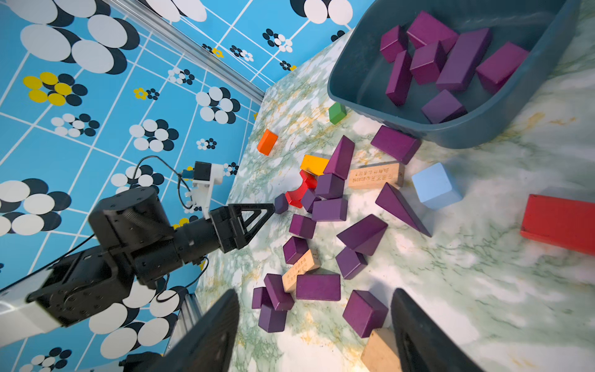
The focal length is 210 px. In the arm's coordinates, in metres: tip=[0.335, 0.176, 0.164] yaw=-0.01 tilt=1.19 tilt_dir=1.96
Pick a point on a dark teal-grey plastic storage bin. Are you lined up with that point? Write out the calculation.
Dark teal-grey plastic storage bin: pixel (467, 134)
Spot straight below the gripper: (430, 312)
Gap right in the picture ≈ 0.079 m
Gap up in the picture ≈ 0.121 m
Picture right, in the arm's axes = (cos(yaw), sin(yaw)) = (cos(-0.01), sin(-0.01)) = (1.000, -0.010)
Picture up, in the arm's axes = (-sin(yaw), cos(yaw)) = (0.010, 1.000)
Move = gap right × picture right + gap up × picture up = 0.079 × (1.000, -0.010) + 0.121 × (0.010, 1.000) = (0.080, 0.120) m
New position = tip + move = (0.335, 0.176) + (0.080, 0.120) = (0.415, 0.296) m
Length of the move = √(0.080² + 0.120²) = 0.144 m
Lined up (within 0.02 m)? 0.144 ≥ 0.02, so no
